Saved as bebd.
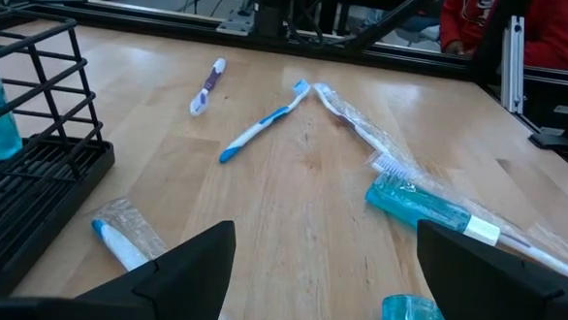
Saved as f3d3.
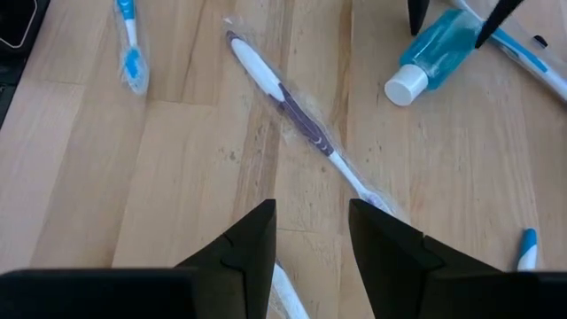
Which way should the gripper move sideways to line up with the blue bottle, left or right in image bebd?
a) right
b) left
a

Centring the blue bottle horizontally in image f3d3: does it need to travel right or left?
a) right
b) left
b

